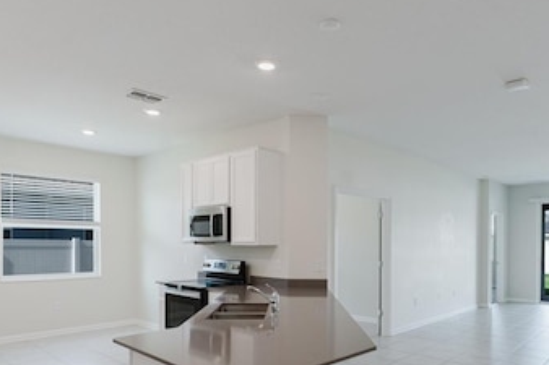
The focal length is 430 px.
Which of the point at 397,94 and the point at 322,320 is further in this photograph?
the point at 397,94

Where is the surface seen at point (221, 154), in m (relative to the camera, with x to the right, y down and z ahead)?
(-0.57, -0.28, 5.04)

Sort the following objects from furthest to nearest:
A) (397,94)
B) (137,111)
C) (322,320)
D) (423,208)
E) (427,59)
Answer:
(423,208) > (137,111) > (397,94) > (427,59) > (322,320)

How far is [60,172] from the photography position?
6.50 metres

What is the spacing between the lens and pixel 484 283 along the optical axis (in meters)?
8.45

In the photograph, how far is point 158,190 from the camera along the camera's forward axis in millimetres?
6717

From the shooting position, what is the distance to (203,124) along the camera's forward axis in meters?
5.22

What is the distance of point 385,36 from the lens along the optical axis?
2.92 m

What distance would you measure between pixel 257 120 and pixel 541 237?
7.73 metres

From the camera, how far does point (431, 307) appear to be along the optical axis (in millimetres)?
6810

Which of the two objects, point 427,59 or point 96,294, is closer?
point 427,59

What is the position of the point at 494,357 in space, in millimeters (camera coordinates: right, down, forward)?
(2608, 2070, 4684)

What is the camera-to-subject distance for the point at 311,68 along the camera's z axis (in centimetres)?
349

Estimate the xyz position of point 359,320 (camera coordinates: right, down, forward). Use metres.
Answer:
(1.44, 2.32, 6.88)

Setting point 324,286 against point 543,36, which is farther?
point 324,286

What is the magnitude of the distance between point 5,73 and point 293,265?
300 cm

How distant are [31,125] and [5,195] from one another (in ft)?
3.96

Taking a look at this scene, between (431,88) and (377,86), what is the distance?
470mm

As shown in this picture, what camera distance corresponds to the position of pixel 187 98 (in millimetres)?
4309

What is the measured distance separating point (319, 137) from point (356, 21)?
2063 mm

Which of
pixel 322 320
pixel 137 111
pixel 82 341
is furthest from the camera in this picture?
pixel 82 341

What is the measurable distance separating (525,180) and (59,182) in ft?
29.2

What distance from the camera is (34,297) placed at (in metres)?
6.01
